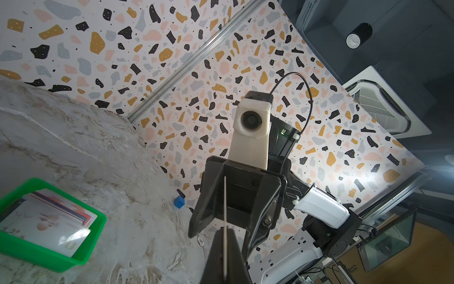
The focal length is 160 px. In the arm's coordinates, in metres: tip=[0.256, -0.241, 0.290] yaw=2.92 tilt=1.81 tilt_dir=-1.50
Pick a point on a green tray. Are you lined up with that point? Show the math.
Green tray: pixel (37, 255)
Going straight down, the gripper lands: below the picture
Offset right in the picture ≈ -0.092 m
Offset up in the picture ≈ 0.118 m
Picture right, in the arm's axes = (cos(yaw), sin(yaw)) = (cos(2.92), sin(2.92)) = (-0.976, 0.220)
Picture up, in the arm's axes = (-sin(yaw), cos(yaw)) = (-0.220, -0.976)
Move = offset right · picture right + offset up · picture up = -0.092 · (-0.976, 0.220) + 0.118 · (-0.220, -0.976) = (0.064, -0.135) m
New position = tip + move = (0.256, -0.241) + (0.064, -0.135) = (0.320, -0.376) m
Length of the move = √(0.064² + (-0.135)²) = 0.149 m
Lined up (within 0.02 m)? 0.149 ≥ 0.02, so no
